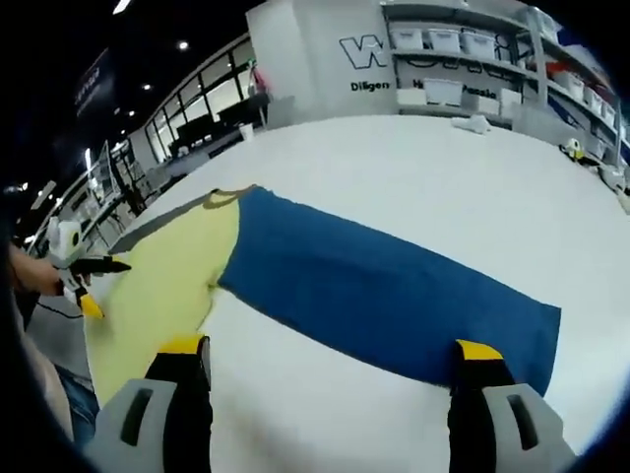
sensor-to-blue sleeve at <394, 291> distance ... 151 mm
more distant: the point at <456, 203> or the white table at <413, 168> ... The white table at <413, 168>
the point at <343, 330> camera distance ... 136 mm
depth reading for the point at <475, 330> ... 109 mm
depth of the point at <377, 204> ... 244 mm
